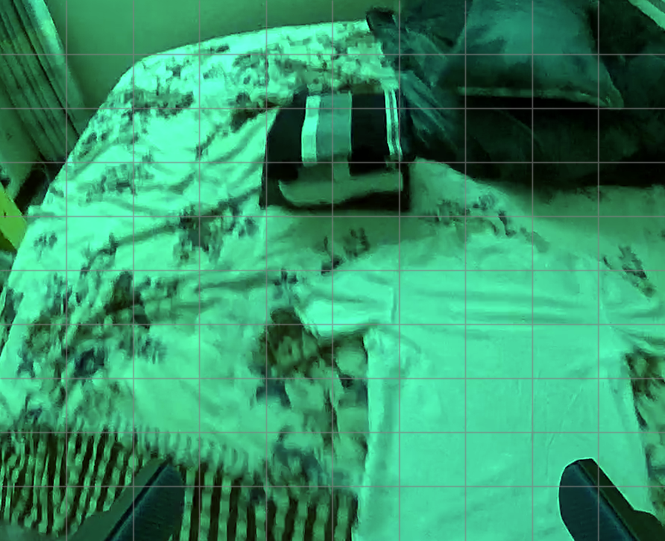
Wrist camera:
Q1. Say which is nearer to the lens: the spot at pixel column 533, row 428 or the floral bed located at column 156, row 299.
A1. Between the floral bed located at column 156, row 299 and the spot at pixel column 533, row 428, the nearer to the camera turns out to be the spot at pixel column 533, row 428.

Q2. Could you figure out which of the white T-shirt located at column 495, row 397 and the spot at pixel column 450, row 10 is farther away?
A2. Of the white T-shirt located at column 495, row 397 and the spot at pixel column 450, row 10, the one farther from the camera is the spot at pixel column 450, row 10.

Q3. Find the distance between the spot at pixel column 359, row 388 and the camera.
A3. The depth of the spot at pixel column 359, row 388 is 72.0 cm.

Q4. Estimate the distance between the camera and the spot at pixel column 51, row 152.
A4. The spot at pixel column 51, row 152 is at a depth of 217.9 cm.

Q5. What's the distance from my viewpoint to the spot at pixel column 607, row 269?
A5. The photo places the spot at pixel column 607, row 269 at a depth of 79.6 cm.

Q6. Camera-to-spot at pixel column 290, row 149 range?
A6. The spot at pixel column 290, row 149 is at a depth of 90.1 cm.

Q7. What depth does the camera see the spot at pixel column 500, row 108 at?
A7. Measured from the camera, the spot at pixel column 500, row 108 is 90.1 cm away.

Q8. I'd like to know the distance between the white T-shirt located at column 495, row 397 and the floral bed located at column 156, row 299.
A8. From the white T-shirt located at column 495, row 397 to the floral bed located at column 156, row 299 it is 67.0 cm.

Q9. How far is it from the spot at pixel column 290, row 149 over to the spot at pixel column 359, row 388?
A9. Straight-line distance, the spot at pixel column 290, row 149 to the spot at pixel column 359, row 388: 48.7 cm.

